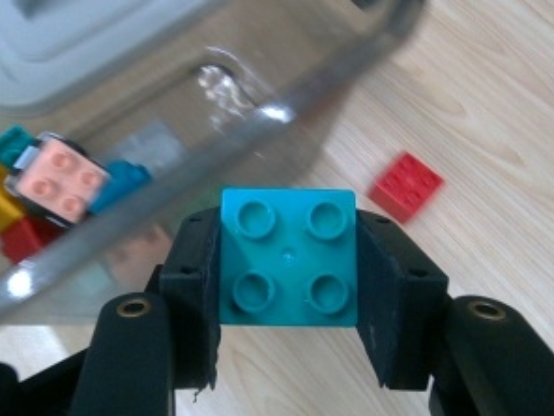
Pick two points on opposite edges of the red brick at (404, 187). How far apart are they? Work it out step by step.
True size ≈ 3.2 cm
Opposite edges: (384, 170), (426, 205)
Size in pixels = √((426 - 384)² + (205 - 170)²) = 55 px
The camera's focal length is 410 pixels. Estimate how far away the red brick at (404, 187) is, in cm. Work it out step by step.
Distance = focal length · true size / size in pixels = 410 · 3.2 / 55 = 23.9 cm
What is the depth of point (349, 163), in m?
0.27
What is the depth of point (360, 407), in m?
0.22
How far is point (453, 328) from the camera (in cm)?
6.8
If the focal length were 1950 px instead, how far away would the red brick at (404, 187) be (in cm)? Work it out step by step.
Distance = focal length · true size / size in pixels = 1950 · 3.2 / 55 = 113.5 cm
